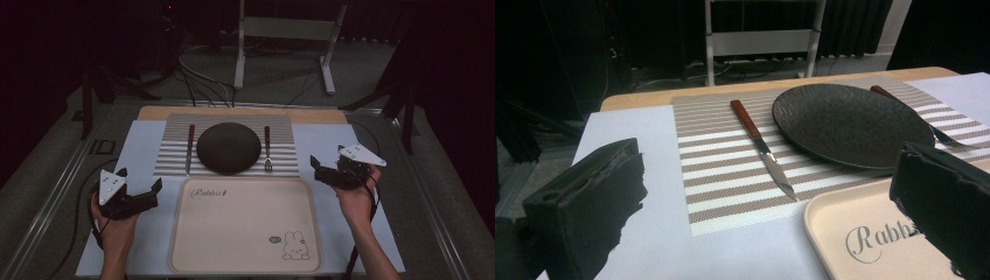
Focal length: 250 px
Input: What's the depth of the beige tray at pixel [845, 232] in this frame, in cm? Roughly is fine. Number only.
Output: 22
Input: How far is the dark round plate at pixel [851, 123] from me, looking through this camera, in cm? Roughly is fine. Number only.
Output: 36
Input: Depth reading at the surface at [875, 263], in cm? Roughly is fine. Number only.
Output: 20
Input: What's the distance from my viewpoint to the red-brown handle at pixel [745, 119], in cm? Roughly is fine. Number only.
Output: 36
Input: For the surface at [646, 30] and the surface at [850, 111], how much farther from the camera is the first, in cm? Roughly is fine. Number only.
Output: 124
Input: Please compare the surface at [553, 70] and the surface at [629, 117] and say which is nearer to the camera.
Output: surface at [629, 117]
Input: depth from camera for the surface at [793, 89]
[cm] Roughly is fine. Number only.
Output: 41
Input: Estimate depth: the surface at [722, 234]. [cm] Roughly is fine. Number only.
Output: 22
